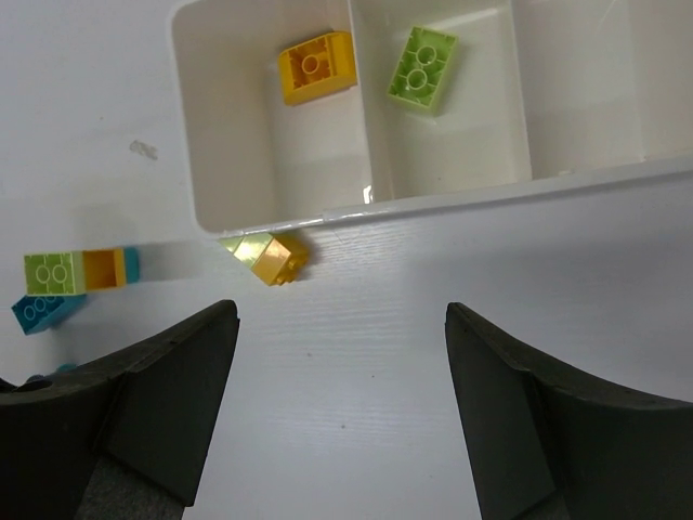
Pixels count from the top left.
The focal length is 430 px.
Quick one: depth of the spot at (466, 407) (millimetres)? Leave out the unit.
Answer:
122
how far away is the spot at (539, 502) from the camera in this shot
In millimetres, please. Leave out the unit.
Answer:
75
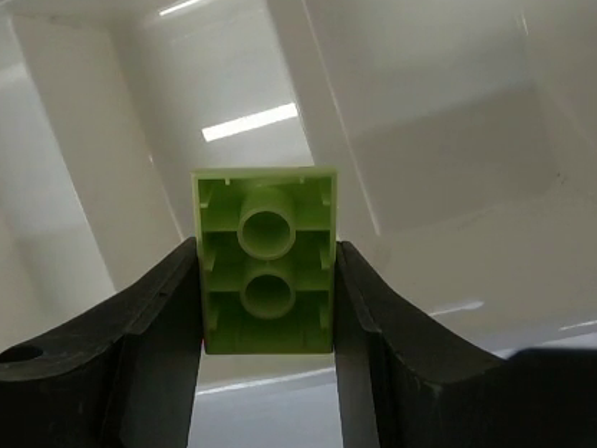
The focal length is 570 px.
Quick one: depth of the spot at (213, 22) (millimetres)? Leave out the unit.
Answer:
227
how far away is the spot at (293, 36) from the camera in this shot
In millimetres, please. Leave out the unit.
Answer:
222
